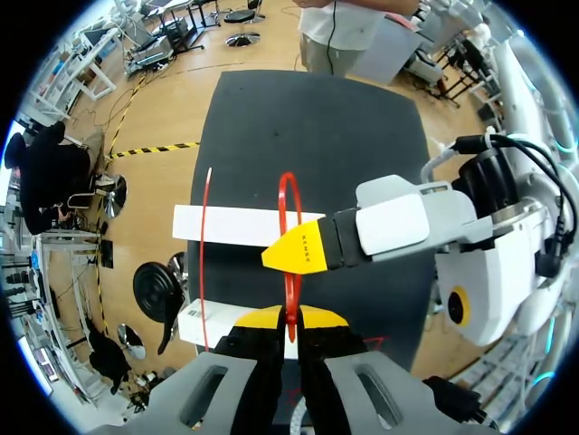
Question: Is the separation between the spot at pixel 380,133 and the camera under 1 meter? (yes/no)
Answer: Yes

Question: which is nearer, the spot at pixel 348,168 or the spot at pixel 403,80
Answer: The spot at pixel 348,168

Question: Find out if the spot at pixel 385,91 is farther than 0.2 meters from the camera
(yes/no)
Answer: Yes

